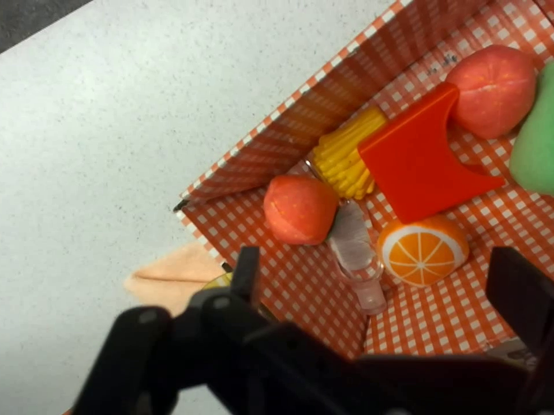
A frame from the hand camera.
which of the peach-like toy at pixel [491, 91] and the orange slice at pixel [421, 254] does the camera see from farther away orange slice
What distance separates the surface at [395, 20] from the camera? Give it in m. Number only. 0.203
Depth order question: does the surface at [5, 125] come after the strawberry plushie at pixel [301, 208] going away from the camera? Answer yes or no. Yes
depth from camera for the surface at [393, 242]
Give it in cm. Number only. 28.7
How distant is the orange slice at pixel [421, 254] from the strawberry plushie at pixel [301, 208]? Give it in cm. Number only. 8.7
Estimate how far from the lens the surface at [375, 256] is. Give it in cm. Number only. 31.8
